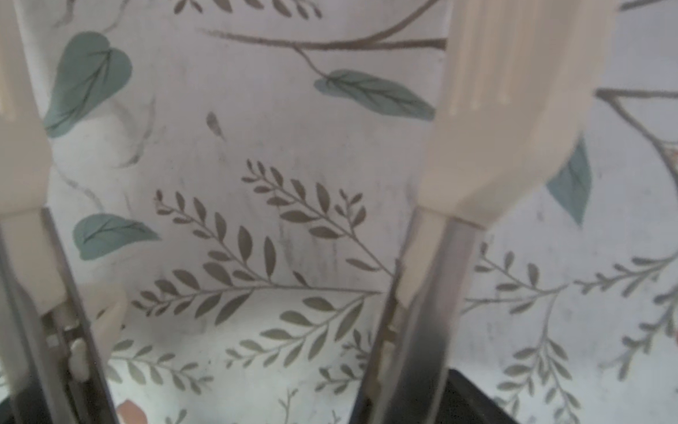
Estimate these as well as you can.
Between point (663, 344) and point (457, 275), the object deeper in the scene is point (663, 344).
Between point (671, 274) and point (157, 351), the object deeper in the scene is point (671, 274).
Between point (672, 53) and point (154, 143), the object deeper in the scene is point (672, 53).
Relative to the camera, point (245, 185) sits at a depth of ten centimetres.
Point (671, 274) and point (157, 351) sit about fourteen centimetres from each other.
